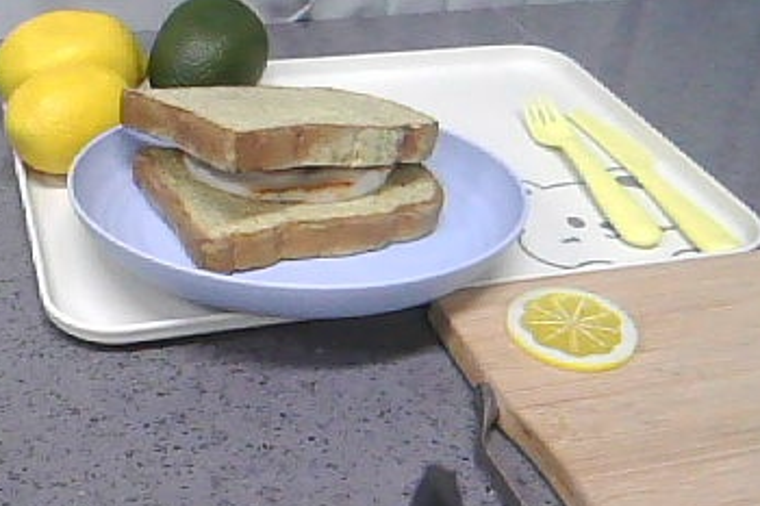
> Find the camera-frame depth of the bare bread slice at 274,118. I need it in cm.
Roughly 48.7 cm.
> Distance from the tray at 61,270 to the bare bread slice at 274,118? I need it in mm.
About 128 mm apart.
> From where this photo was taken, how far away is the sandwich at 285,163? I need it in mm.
479 mm or so.
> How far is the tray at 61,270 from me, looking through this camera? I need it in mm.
Estimated at 522 mm.
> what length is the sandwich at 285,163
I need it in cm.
Looks like 15.4 cm.
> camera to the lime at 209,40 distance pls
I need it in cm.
Its depth is about 61.4 cm.
